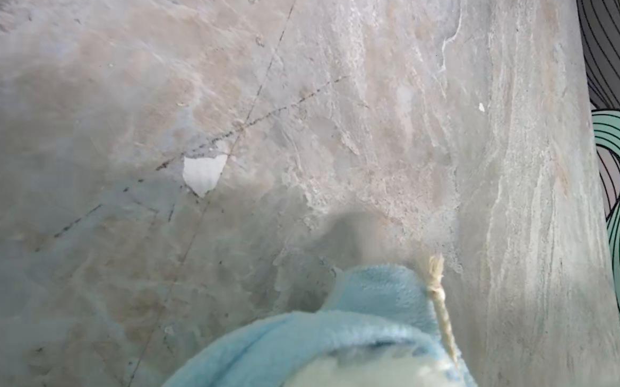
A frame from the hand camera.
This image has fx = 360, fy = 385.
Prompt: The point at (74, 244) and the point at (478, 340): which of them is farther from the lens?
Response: the point at (478, 340)

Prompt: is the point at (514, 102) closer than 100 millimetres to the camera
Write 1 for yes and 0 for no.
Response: 0

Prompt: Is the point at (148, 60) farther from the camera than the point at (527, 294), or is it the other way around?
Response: the point at (527, 294)

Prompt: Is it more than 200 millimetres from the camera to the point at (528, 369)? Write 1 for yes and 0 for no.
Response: 1

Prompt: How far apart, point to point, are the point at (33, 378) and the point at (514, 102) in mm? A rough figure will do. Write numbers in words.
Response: three hundred eighty-eight millimetres

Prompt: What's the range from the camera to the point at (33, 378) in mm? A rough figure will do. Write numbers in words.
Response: one hundred eight millimetres

